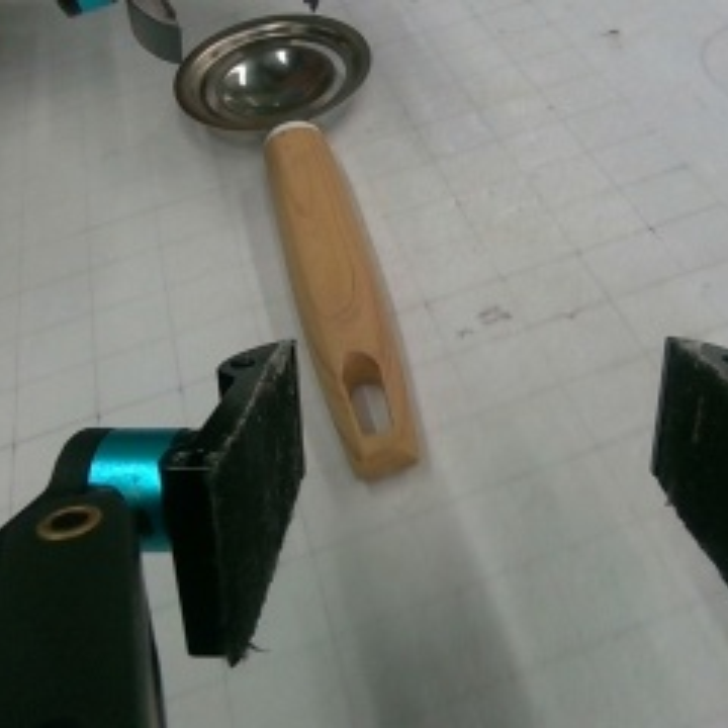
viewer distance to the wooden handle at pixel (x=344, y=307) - 16.9 cm
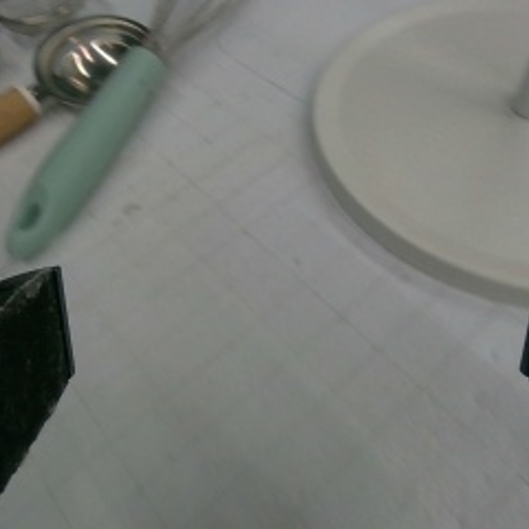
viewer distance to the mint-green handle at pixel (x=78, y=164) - 21.9 cm
